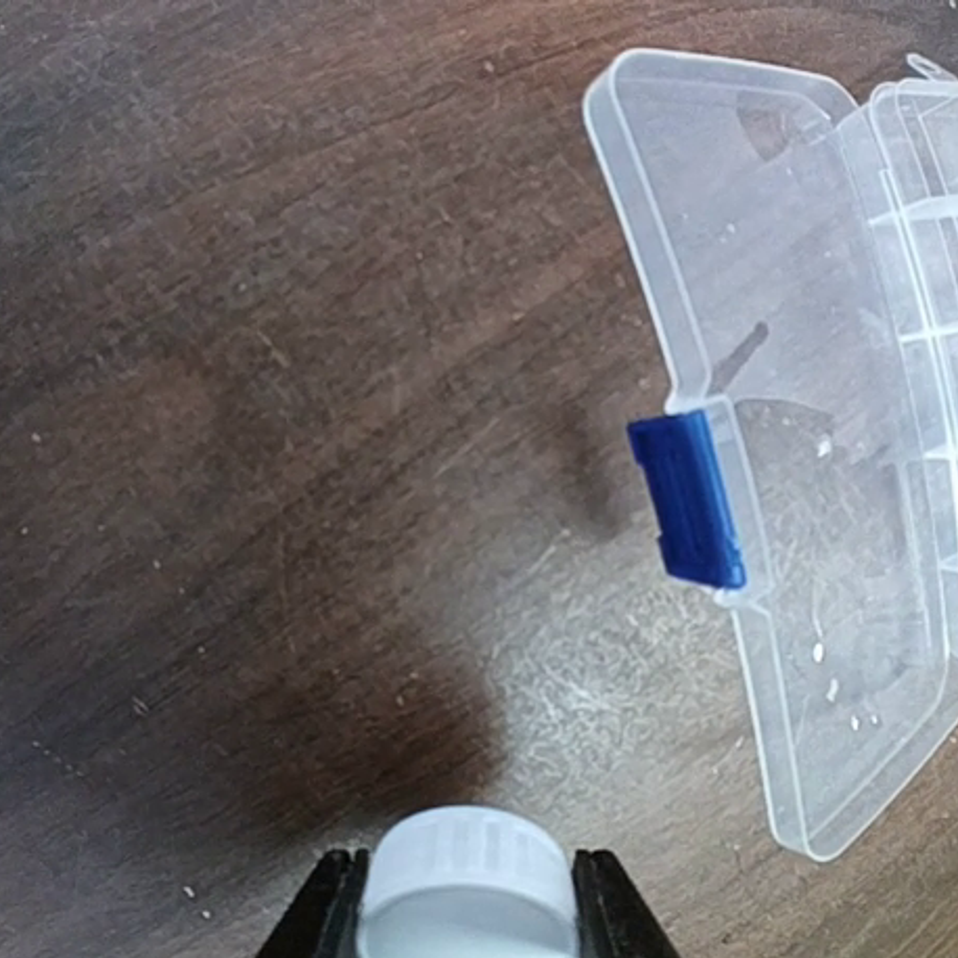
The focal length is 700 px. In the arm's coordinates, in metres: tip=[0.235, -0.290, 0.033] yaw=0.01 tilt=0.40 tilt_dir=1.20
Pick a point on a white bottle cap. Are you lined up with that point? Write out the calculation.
White bottle cap: pixel (467, 921)
Spot straight below the gripper: (468, 888)
Error right in the image ≈ -0.003 m
Error up in the image ≈ 0.007 m (measured in the arm's xy plane; from this camera angle, the point appears below the landing spot)
Image right, in the arm's axes = (cos(yaw), sin(yaw)) = (cos(0.01), sin(0.01)) = (1.000, 0.010)
Image up, in the arm's axes = (-sin(yaw), cos(yaw)) = (-0.010, 1.000)
Move = error right · image right + error up · image up = -0.003 · (1.000, 0.010) + 0.007 · (-0.010, 1.000) = (-0.003, 0.007) m
Target = tip + move = (0.235, -0.290) + (-0.003, 0.007) = (0.232, -0.283) m
Length of the move = √((-0.003)² + 0.007²) = 0.008 m
Lined up (within 0.02 m)? 0.008 < 0.02, so yes
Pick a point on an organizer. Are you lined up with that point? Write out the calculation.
Organizer: pixel (875, 454)
Spot straight below the gripper: (468, 888)
Error right in the image ≈ 0.086 m
Error up in the image ≈ 0.064 m
Image right, in the arm's axes = (cos(yaw), sin(yaw)) = (cos(0.01), sin(0.01)) = (1.000, 0.010)
Image up, in the arm's axes = (-sin(yaw), cos(yaw)) = (-0.010, 1.000)
Move = error right · image right + error up · image up = 0.086 · (1.000, 0.010) + 0.064 · (-0.010, 1.000) = (0.085, 0.065) m
Target = tip + move = (0.235, -0.290) + (0.085, 0.065) = (0.320, -0.225) m
Length of the move = √(0.085² + 0.065²) = 0.107 m
Lined up (within 0.02 m)? 0.107 ≥ 0.02, so no
